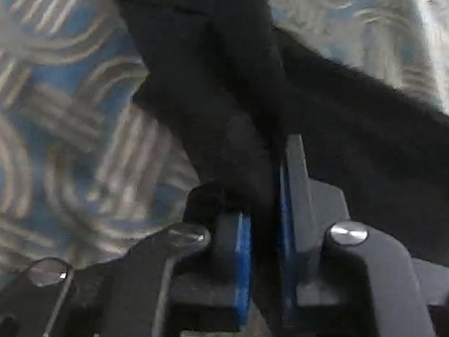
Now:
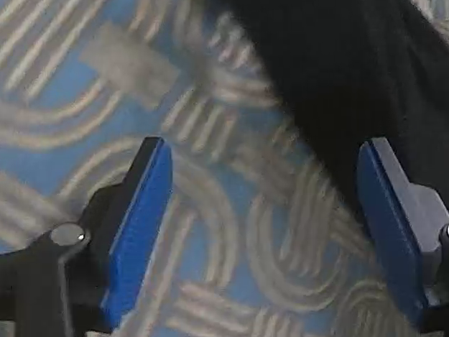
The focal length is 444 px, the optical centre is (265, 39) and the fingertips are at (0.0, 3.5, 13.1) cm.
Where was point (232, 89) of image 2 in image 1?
[116, 241]
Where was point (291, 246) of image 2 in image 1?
out of view
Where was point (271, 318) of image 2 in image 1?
out of view
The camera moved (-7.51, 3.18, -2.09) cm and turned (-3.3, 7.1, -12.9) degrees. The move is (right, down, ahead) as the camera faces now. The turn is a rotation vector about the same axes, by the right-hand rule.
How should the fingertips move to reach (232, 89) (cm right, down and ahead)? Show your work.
In image 1: (116, 241)
Lens distortion: too large to triangulate
Depth ≈ 16.5 cm
Right of the camera = (x - centre x) * depth / focal length = (232 - 265) * 16.5 / 444 = -1.2 cm
Down from the camera = (y - centre y) * depth / focal length = (89 - 39) * 16.5 / 444 = 1.9 cm
From the fingertips = (right, down, depth) - fingertips = (-1.2, 1.9, 16.5) - (0.0, 3.5, 13.1) = (-1.2, -1.6, 3.4) cm
Between the fingers? no
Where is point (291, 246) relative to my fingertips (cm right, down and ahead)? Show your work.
In image 1: out of view, so can't triangulate
Depth ≈ 15.7 cm
Right of the camera ≈ 1.0 cm
Down from the camera ≈ 8.0 cm
From the fingertips = (right, down, depth) - fingertips = (1.0, 8.0, 15.7) - (0.0, 3.5, 13.1) = (1.0, 4.5, 2.6) cm
Between the fingers? no
